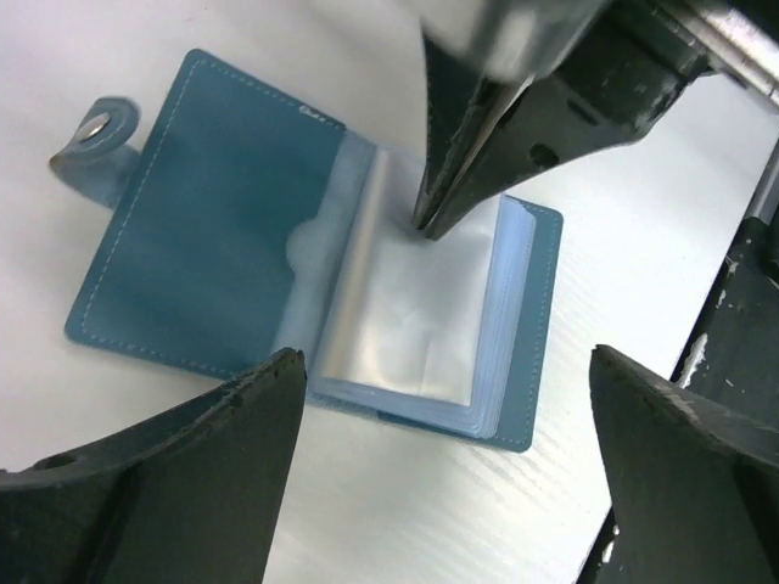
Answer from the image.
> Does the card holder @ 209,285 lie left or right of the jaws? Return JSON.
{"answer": "left"}
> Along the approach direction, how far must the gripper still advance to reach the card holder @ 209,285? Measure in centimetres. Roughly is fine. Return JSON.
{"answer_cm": 4}
